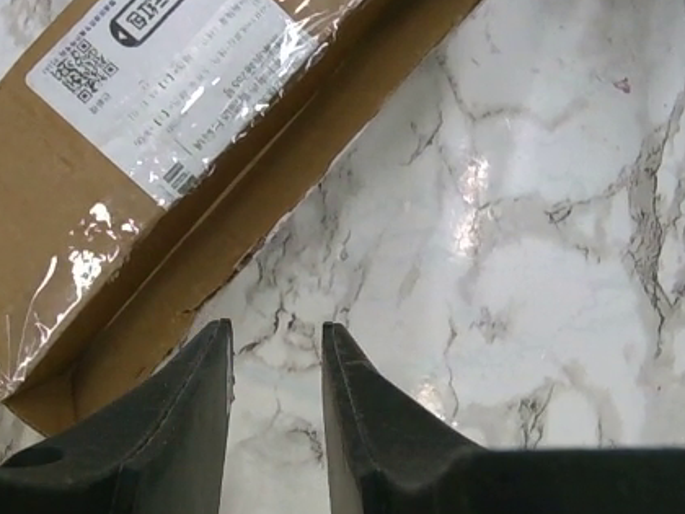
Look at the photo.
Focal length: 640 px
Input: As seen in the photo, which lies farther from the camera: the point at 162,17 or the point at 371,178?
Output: Of the point at 162,17 and the point at 371,178, the more remote from the camera is the point at 371,178.
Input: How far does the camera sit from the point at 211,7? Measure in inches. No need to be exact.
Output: In this image, the depth of the point at 211,7 is roughly 8 inches.
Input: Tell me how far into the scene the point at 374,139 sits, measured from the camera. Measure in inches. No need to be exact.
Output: The depth of the point at 374,139 is 11 inches.
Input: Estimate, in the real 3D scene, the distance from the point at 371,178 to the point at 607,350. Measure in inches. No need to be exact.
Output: distance from the point at 371,178 to the point at 607,350 is roughly 5 inches
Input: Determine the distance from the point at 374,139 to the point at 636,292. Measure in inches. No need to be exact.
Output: The distance of the point at 374,139 from the point at 636,292 is about 6 inches.
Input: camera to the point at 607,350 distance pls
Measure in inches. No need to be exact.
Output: The estimated depth of the point at 607,350 from the camera is 12 inches.
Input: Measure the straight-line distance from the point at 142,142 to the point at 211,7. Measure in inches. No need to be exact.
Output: The real-world distance between the point at 142,142 and the point at 211,7 is approximately 2 inches.
